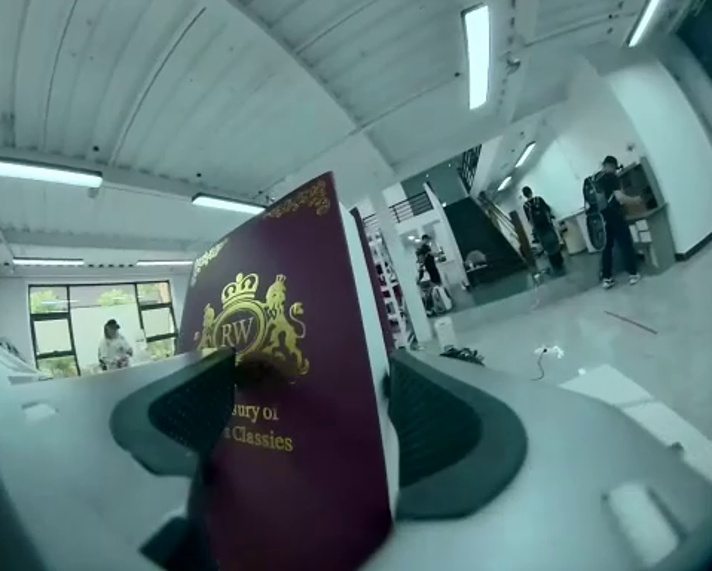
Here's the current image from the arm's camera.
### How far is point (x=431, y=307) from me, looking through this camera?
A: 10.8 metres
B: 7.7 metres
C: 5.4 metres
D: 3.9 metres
D

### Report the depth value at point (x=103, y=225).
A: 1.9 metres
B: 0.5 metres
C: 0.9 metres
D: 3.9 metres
A

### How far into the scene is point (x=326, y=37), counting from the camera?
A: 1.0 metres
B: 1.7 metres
A

